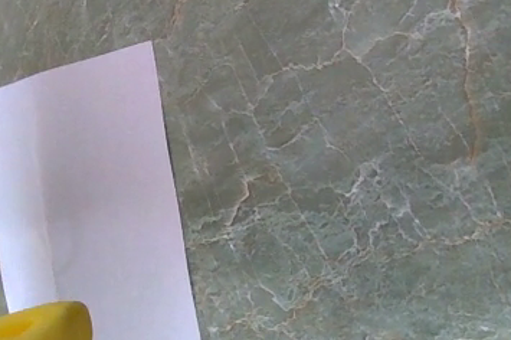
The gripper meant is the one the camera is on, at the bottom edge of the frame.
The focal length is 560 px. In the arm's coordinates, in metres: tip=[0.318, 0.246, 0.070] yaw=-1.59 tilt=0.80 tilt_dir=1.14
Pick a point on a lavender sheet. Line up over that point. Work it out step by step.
Lavender sheet: pixel (91, 239)
Going straight down, the gripper lands at: (458, 244)
Error right in the picture ≈ -0.174 m
Error up in the picture ≈ -0.044 m
Picture right, in the arm's axes = (cos(yaw), sin(yaw)) = (cos(-1.59), sin(-1.59)) = (-0.019, -1.000)
Picture up, in the arm's axes = (-sin(yaw), cos(yaw)) = (1.000, -0.019)
Move = error right × picture right + error up × picture up = -0.174 × (-0.019, -1.000) + (-0.044) × (1.000, -0.019) = (-0.041, 0.175) m
Goal = tip + move = (0.318, 0.246) + (-0.041, 0.175) = (0.277, 0.421) m
Length of the move = √((-0.041)² + 0.175²) = 0.180 m
Lined up before moving (within 0.02 m)? 0.180 ≥ 0.02, so no
